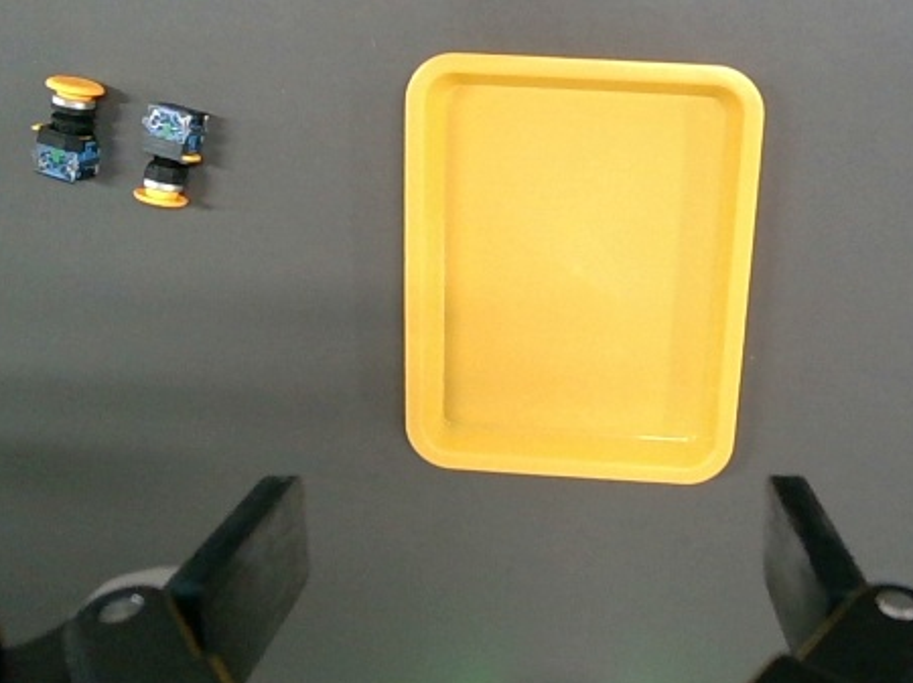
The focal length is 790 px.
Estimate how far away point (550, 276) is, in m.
0.64
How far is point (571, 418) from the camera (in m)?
0.66
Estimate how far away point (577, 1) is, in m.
0.59
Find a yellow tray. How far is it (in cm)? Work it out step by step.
Position in the image: (581, 189)
Opposite edges: (567, 474), (587, 61)
Apparent span = √((587 - 567)² + (474 - 61)²) = 413 px
Real span ≈ 33.4 cm
Distance = focal length × real span / apparent span = 790 × 33.4 / 413 = 63.9 cm
